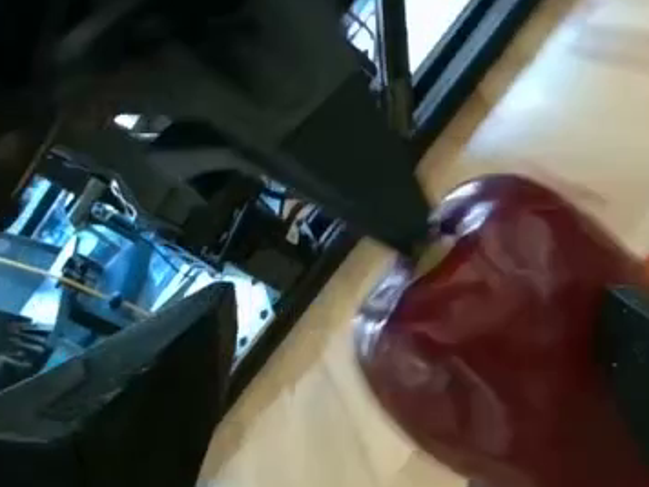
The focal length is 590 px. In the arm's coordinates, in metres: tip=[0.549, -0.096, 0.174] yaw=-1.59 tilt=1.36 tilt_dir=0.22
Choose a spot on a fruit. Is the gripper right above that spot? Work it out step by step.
Fruit: pixel (502, 321)
Going straight down, the gripper lands at: (433, 317)
Error right in the image ≈ 0.009 m
Error up in the image ≈ -0.002 m
Image right, in the arm's axes = (cos(yaw), sin(yaw)) = (cos(-1.59), sin(-1.59)) = (-0.019, -1.000)
Image up, in the arm's axes = (-sin(yaw), cos(yaw)) = (1.000, -0.019)
Move = error right × image right + error up × image up = 0.009 × (-0.019, -1.000) + (-0.002) × (1.000, -0.019) = (-0.002, -0.009) m
Goal = tip + move = (0.549, -0.096) + (-0.002, -0.009) = (0.547, -0.105) m
Distance to move = √((-0.002)² + (-0.009)²) = 0.009 m
Lined up (within 0.02 m)? 0.009 < 0.02, so yes
